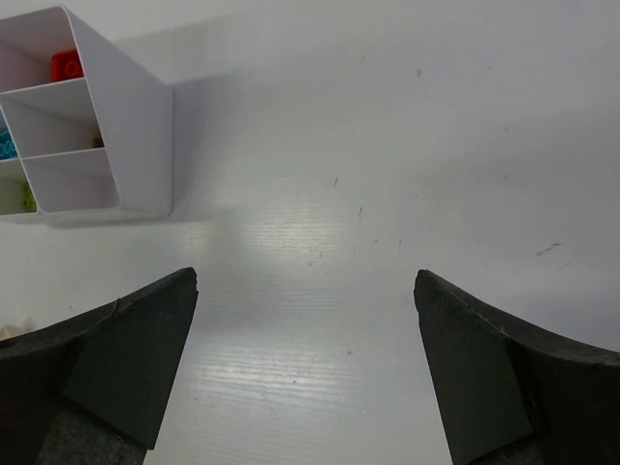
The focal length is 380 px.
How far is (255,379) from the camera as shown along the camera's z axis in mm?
354

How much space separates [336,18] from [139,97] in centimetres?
20.0

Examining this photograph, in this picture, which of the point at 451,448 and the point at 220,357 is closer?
the point at 451,448

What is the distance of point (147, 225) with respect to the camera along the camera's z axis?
1.321 feet

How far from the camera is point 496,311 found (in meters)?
0.10

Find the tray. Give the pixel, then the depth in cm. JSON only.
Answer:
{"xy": [136, 107], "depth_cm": 34.7}

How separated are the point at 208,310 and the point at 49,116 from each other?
0.24 metres

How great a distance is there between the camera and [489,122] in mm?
314

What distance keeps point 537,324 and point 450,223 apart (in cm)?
10.1

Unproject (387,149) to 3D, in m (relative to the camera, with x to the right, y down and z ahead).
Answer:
(0.062, -0.071, 0.336)

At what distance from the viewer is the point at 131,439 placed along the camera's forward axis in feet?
0.33

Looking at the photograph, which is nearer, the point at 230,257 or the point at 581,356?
the point at 581,356

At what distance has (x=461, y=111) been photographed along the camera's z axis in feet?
1.05

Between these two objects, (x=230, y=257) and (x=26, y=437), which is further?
(x=230, y=257)

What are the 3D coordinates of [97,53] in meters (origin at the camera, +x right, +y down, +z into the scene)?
(-0.178, -0.143, 0.305)

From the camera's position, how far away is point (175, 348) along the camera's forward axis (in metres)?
0.13

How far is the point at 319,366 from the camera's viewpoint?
1.107ft

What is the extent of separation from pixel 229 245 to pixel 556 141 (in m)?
0.30

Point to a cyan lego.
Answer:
(5, 145)
